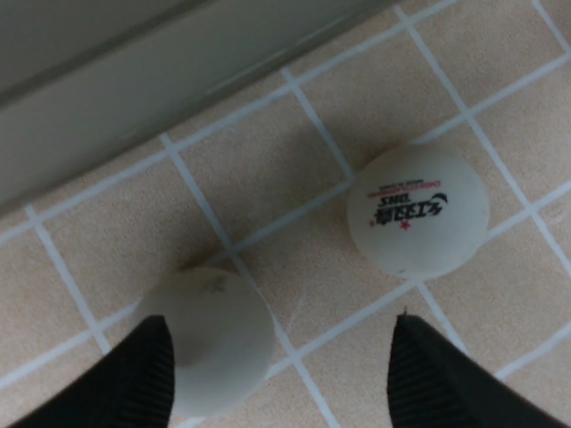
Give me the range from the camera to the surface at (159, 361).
approx. 10.1 centimetres
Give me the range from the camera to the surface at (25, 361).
approx. 15.6 centimetres
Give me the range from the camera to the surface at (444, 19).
approx. 20.1 centimetres
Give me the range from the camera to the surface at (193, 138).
approx. 17.7 centimetres
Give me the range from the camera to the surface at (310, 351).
approx. 16.8 centimetres
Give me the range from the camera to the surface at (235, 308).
approx. 13.4 centimetres
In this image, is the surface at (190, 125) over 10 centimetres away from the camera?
yes
